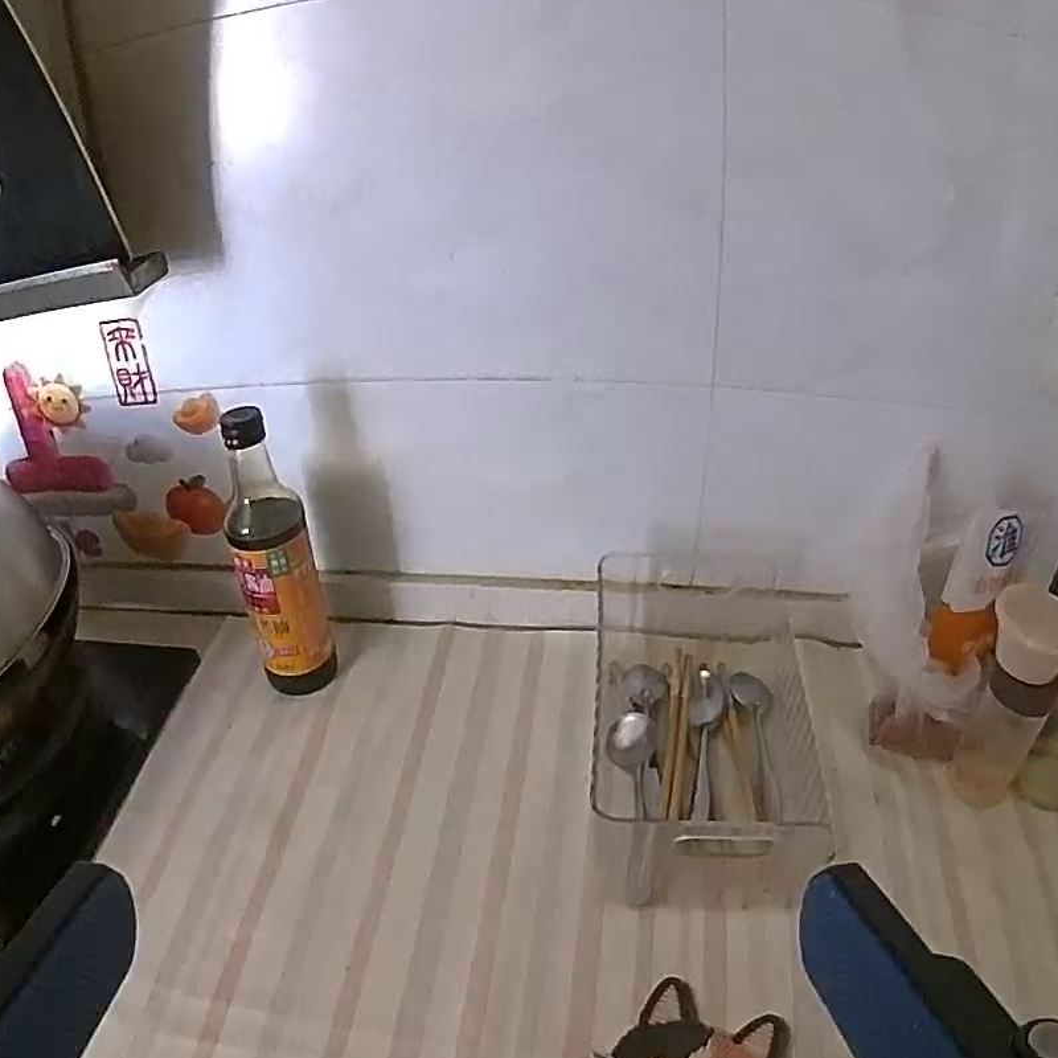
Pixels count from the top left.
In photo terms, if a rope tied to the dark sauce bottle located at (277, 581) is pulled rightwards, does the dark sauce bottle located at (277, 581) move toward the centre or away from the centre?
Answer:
Toward the centre.
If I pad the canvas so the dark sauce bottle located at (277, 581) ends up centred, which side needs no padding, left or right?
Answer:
Right.
